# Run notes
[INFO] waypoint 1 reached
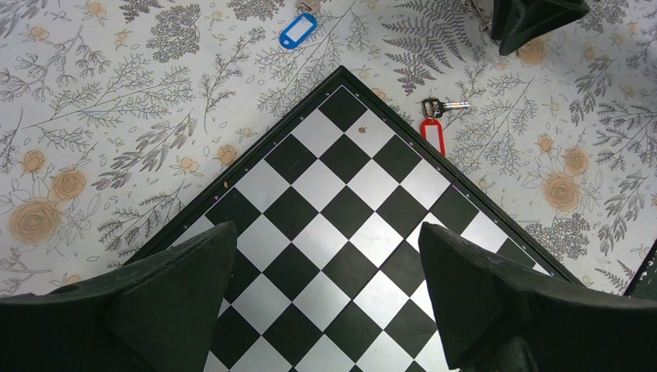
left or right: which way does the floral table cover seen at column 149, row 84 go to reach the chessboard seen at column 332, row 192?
right
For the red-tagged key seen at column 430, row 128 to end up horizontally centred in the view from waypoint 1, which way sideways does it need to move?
left
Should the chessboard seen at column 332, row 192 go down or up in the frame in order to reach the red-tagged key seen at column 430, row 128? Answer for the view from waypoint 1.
up
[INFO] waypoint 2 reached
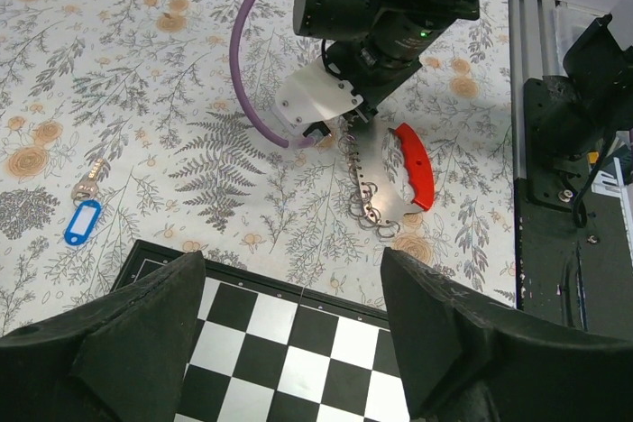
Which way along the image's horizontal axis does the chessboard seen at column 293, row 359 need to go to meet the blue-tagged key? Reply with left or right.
left
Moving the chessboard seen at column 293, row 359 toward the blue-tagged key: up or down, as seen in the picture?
up
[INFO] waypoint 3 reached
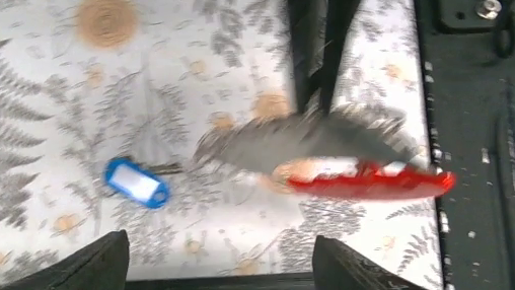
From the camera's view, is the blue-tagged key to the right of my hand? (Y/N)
N.
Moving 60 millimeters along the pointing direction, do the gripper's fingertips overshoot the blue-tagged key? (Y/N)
N.
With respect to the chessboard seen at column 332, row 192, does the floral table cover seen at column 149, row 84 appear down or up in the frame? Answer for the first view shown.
up
